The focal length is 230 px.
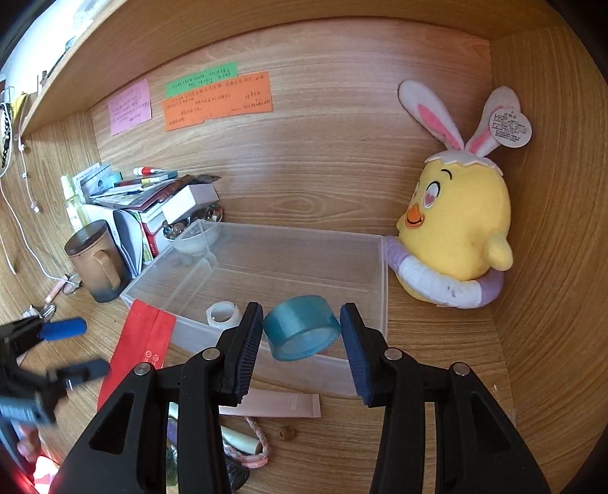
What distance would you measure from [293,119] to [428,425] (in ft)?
1.282

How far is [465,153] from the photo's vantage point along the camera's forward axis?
0.616 feet

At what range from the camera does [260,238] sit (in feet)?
0.981

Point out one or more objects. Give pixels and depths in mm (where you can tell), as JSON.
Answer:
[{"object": "teal tape roll", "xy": [300, 328], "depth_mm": 100}, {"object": "yellow chick plush", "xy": [456, 235], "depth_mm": 179}, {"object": "clear tape roll", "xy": [224, 313]}]

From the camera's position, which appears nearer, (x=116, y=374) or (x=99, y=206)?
(x=116, y=374)

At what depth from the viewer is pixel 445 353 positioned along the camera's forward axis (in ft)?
0.651

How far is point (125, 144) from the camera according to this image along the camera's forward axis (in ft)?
1.186

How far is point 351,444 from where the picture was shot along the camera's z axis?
5.61 inches

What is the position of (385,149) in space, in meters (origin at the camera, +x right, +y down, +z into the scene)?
(0.118, -0.142, 0.286)

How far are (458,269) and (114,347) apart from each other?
16.27 inches

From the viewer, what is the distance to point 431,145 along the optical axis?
10.29 inches

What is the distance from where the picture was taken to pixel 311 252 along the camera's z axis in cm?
29.0

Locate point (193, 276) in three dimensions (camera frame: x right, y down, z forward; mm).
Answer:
(-150, 34, 309)

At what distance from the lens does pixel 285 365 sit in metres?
0.167

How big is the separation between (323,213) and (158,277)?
0.843 feet

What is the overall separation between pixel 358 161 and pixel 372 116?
6.9 centimetres

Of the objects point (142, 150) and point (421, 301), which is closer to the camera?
point (421, 301)

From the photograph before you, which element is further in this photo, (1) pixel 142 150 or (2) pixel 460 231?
(1) pixel 142 150
